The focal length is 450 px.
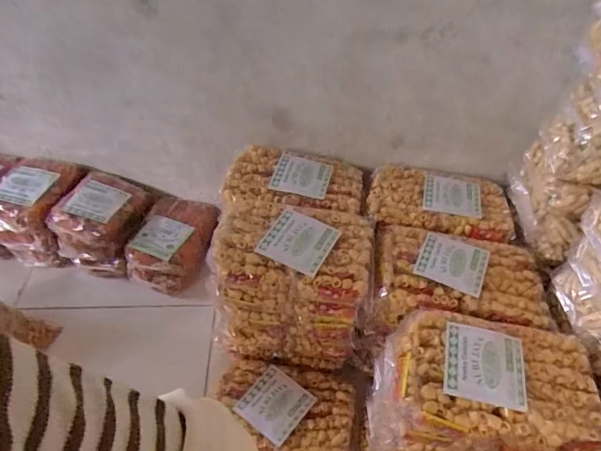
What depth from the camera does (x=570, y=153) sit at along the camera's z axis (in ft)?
2.09

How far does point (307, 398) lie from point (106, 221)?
1.731 ft

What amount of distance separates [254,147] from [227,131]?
7.2 cm

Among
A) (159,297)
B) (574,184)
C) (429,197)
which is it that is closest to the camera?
(574,184)

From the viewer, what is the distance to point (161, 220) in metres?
0.98

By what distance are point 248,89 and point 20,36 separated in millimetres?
428

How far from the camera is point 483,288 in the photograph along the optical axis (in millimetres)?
666

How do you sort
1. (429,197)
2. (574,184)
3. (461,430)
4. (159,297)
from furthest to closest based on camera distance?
(159,297) → (429,197) → (574,184) → (461,430)

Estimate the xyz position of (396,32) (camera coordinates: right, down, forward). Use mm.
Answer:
(156, -313, 720)

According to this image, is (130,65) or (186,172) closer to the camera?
(130,65)

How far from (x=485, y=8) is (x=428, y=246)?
14.93 inches

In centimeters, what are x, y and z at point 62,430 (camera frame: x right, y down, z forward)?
(-10.5, 9.1, 20.7)

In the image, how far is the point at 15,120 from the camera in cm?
99.5

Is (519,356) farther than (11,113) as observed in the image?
No

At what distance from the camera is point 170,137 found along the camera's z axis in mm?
945

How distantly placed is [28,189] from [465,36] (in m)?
0.90

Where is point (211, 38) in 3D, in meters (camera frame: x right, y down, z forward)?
(-0.149, -0.316, 0.768)

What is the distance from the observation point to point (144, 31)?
2.638 ft

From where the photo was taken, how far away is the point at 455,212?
30.27 inches

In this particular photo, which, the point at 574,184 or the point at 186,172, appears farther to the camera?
the point at 186,172

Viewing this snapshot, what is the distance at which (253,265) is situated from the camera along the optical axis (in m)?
0.68

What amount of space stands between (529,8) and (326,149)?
1.363ft

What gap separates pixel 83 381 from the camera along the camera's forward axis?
230 mm
